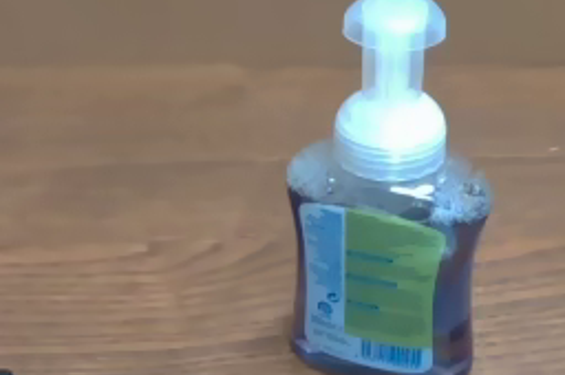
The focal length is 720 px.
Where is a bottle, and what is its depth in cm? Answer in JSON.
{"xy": [391, 204], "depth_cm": 26.1}
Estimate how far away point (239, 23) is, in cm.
59.0
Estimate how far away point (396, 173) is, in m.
0.259
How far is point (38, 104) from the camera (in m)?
0.536
